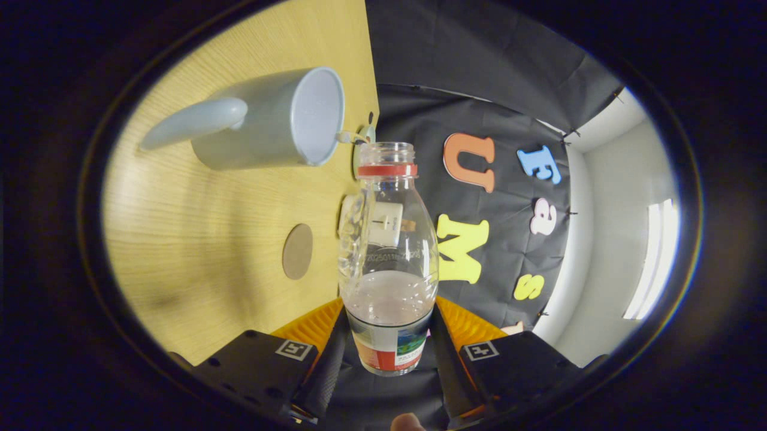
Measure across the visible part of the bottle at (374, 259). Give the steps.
Actual span ~ 5.5 cm
Opposite edges: (338, 259), (438, 259)
Span in pixels = 438 - 338 = 100 px
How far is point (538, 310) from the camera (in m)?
0.945
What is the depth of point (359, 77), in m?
0.447
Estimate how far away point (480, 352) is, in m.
0.061
